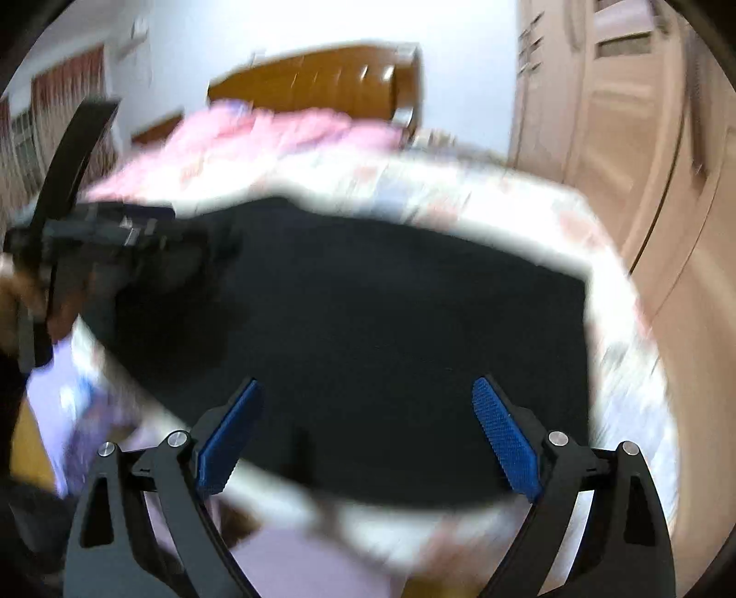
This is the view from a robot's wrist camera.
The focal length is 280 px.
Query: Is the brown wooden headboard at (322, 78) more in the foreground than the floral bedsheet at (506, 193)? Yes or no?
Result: no
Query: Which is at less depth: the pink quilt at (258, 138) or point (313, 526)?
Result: point (313, 526)
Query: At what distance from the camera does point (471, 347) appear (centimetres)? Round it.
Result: 17
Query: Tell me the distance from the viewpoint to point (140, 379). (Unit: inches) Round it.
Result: 7
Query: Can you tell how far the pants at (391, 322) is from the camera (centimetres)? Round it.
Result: 19
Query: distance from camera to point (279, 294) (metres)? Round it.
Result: 0.22
